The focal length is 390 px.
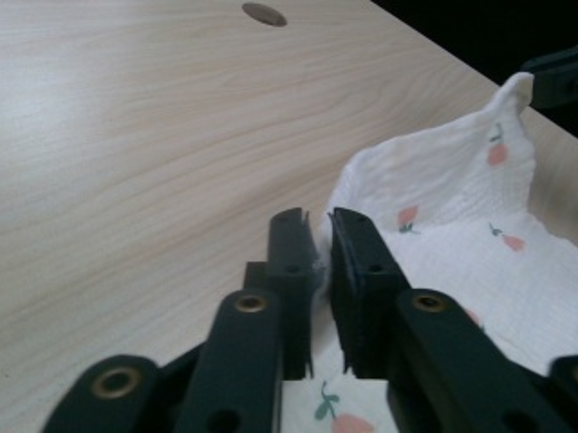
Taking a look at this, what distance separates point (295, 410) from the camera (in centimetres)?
15.1

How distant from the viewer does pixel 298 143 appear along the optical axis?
0.274 metres

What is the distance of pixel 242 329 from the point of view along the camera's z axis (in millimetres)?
64

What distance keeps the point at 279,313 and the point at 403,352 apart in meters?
0.022

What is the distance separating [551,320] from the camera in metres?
0.228

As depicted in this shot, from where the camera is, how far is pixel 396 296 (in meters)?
0.073

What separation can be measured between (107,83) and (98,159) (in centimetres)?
7.1

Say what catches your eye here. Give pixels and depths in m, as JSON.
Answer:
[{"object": "cloth", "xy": [456, 208], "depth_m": 0.253}]

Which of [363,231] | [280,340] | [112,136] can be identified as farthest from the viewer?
[112,136]

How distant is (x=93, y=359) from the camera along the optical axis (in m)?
0.142

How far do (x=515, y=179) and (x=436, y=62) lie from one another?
10.93 inches

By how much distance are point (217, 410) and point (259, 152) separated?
214mm

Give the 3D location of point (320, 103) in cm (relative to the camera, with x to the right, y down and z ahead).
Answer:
(2.6, -9.2, 32.1)

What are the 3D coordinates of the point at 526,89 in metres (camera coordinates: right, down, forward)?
(0.152, -0.081, 0.252)

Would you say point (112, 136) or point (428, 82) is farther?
point (428, 82)

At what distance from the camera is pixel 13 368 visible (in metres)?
0.132

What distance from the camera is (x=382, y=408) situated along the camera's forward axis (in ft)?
0.542

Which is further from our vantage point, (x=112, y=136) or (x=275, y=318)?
(x=112, y=136)
